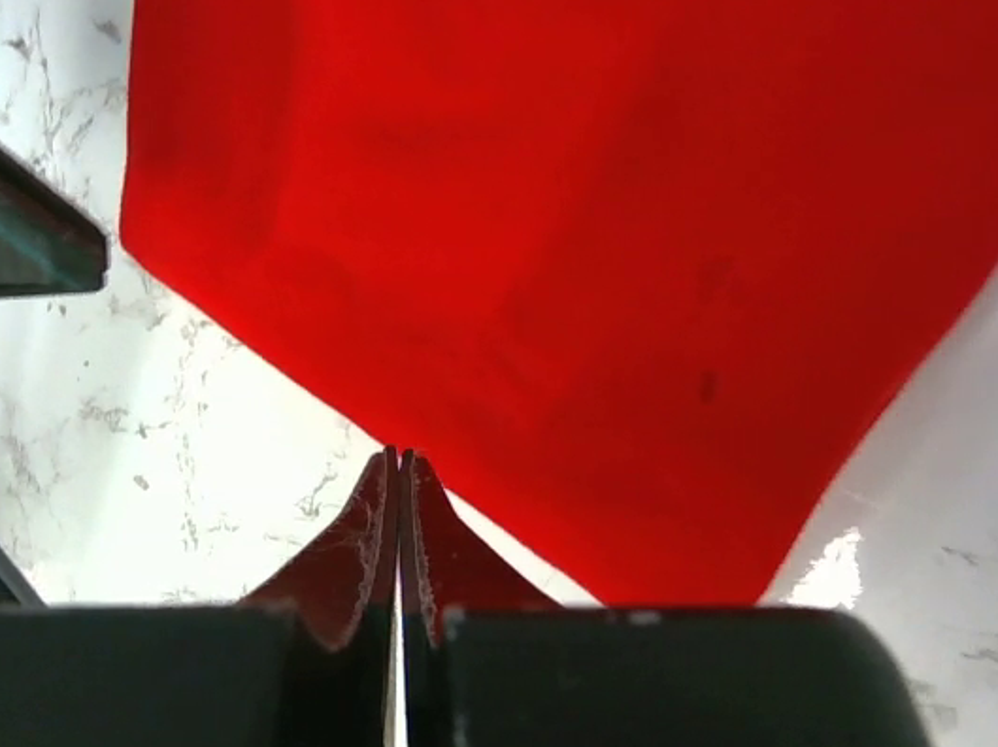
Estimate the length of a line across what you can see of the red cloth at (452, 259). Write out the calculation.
Actual span ~ 24.7 cm
Edges: (140, 259), (997, 259)
Span in the image = 997 - 140 = 857 px
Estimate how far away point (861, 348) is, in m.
0.147
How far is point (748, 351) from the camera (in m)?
0.157
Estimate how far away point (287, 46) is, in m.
0.209
